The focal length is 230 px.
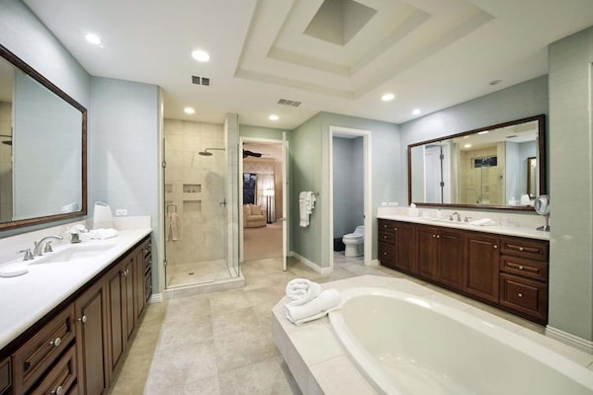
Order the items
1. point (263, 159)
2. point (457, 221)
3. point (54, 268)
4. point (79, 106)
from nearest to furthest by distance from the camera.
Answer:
1. point (54, 268)
2. point (79, 106)
3. point (457, 221)
4. point (263, 159)

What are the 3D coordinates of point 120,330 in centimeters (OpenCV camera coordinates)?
(-125, 94, 161)

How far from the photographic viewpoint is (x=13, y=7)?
1.50 m

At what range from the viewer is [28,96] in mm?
1631

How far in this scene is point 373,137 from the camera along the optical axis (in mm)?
4151

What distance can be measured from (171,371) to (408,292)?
6.44 ft

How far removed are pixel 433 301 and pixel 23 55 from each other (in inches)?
135

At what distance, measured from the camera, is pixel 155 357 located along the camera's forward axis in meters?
1.82

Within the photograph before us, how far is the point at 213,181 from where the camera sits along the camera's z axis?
426 centimetres

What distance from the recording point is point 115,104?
2.60m

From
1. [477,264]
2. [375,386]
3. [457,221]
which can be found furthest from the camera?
[457,221]

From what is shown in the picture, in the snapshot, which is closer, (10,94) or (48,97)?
(10,94)

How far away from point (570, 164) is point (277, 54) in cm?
283

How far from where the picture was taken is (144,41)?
2003 mm

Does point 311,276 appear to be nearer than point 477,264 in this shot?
No

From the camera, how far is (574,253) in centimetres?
196

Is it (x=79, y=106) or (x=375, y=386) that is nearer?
(x=375, y=386)

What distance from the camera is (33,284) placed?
1.07 m

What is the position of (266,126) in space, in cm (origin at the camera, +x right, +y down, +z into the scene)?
(-59, -137, 457)

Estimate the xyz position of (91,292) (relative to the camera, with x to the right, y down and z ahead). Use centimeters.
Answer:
(-110, 51, 123)

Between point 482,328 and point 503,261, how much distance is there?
4.79 ft

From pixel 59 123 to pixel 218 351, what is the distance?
2.38 meters

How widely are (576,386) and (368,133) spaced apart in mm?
3596
